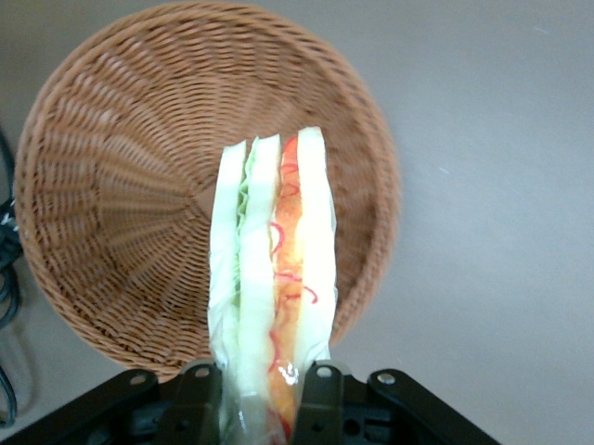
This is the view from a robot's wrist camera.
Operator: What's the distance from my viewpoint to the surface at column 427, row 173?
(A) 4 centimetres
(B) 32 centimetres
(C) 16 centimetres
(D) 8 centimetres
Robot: (B)
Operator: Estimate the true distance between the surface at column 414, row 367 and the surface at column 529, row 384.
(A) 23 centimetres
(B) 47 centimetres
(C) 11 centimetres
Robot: (C)
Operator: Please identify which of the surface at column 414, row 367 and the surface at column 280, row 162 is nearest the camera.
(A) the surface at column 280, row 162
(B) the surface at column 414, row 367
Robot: (A)
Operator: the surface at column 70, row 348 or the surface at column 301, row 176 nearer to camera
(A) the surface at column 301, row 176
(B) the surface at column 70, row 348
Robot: (A)
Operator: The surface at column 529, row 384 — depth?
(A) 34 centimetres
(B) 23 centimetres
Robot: (A)
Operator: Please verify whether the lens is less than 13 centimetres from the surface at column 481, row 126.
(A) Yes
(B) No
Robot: (B)
